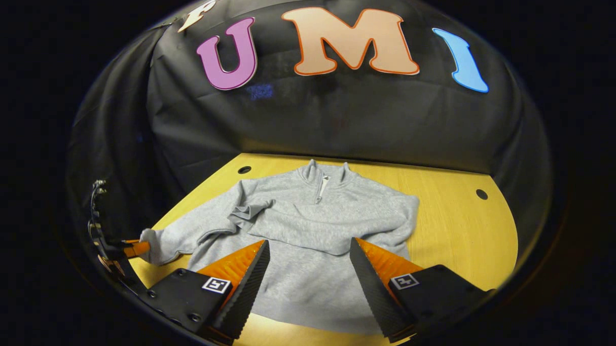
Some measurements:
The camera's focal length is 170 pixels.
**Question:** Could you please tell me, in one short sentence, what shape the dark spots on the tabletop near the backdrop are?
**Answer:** They look round.

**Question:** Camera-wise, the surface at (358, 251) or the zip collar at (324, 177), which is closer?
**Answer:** surface at (358, 251)

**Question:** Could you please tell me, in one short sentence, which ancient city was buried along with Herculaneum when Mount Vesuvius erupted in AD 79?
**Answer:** The city of Pompeii was buried by that eruption.

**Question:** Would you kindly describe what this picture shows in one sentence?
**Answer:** A grey sweatshirt lies on a wooden table between a gripper's jaws, with another gripper at the left by its sleeve and colourful letters on a black backdrop behind.

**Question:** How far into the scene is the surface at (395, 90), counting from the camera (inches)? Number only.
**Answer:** 13.8

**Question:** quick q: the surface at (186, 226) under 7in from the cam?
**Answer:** No.

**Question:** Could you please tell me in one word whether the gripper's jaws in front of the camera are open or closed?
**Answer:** Open

